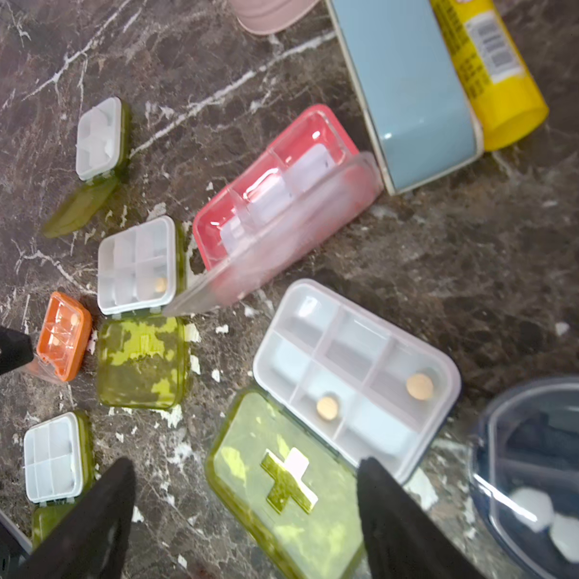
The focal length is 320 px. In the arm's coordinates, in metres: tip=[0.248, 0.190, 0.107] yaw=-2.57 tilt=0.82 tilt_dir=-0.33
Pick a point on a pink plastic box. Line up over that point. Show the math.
Pink plastic box: at (283, 190)
Spot straight below the gripper: (337, 420)
Offset right in the picture ≈ -0.033 m
Offset up in the picture ≈ 0.127 m
Picture right, in the arm's axes = (cos(yaw), sin(yaw)) = (cos(-2.57), sin(-2.57)) = (-0.841, -0.541)
Picture up, in the arm's axes = (-sin(yaw), cos(yaw)) = (0.541, -0.841)
Move = offset right × picture right + offset up × picture up = -0.033 × (-0.841, -0.541) + 0.127 × (0.541, -0.841) = (0.096, -0.089) m
New position = tip + move = (0.248, 0.190) + (0.096, -0.089) = (0.344, 0.101) m
Length of the move = √(0.096² + (-0.089)²) = 0.131 m
Lined up before moving (within 0.02 m)? 0.131 ≥ 0.02, so no
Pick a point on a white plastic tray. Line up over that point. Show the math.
White plastic tray: at (354, 370)
Spot straight below the gripper: (337, 420)
Offset right in the picture ≈ 0.009 m
Offset up in the picture ≈ 0.024 m
Picture right, in the arm's axes = (cos(yaw), sin(yaw)) = (cos(-2.57), sin(-2.57)) = (-0.841, -0.541)
Picture up, in the arm's axes = (-sin(yaw), cos(yaw)) = (0.541, -0.841)
Move = offset right × picture right + offset up × picture up = 0.009 × (-0.841, -0.541) + 0.024 × (0.541, -0.841) = (0.005, -0.025) m
New position = tip + move = (0.248, 0.190) + (0.005, -0.025) = (0.253, 0.165) m
Length of the move = √(0.005² + (-0.025)²) = 0.025 m
Lined up before moving (within 0.02 m)? 0.025 ≥ 0.02, so no
